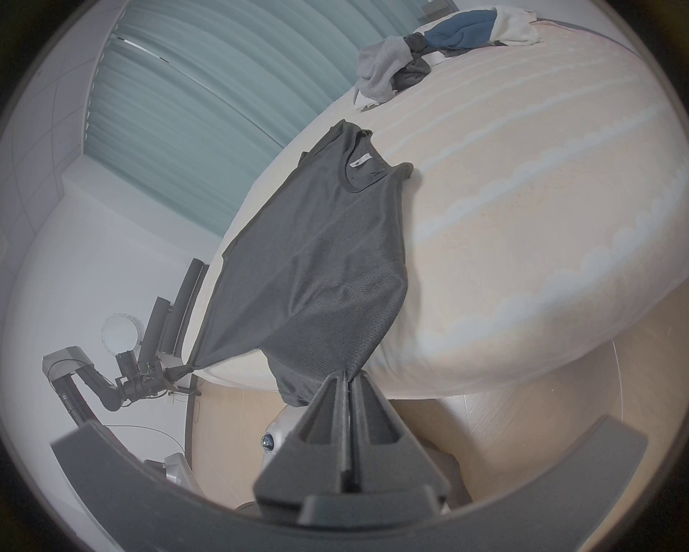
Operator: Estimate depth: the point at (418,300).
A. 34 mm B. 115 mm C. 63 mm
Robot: B
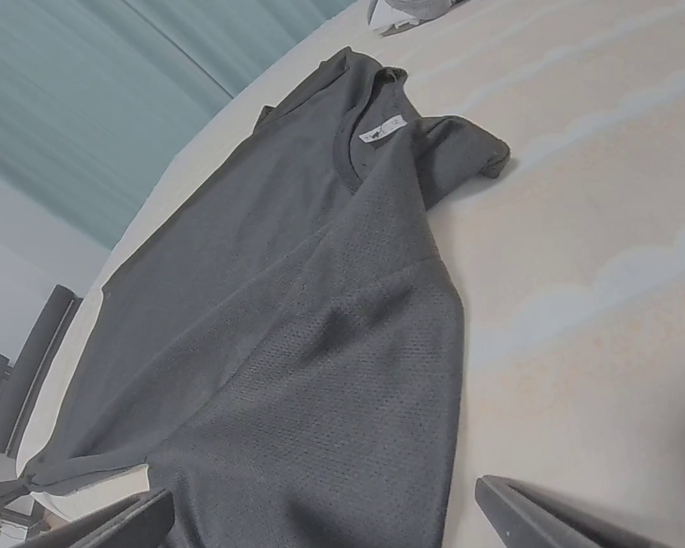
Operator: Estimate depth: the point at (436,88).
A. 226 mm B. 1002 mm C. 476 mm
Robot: A
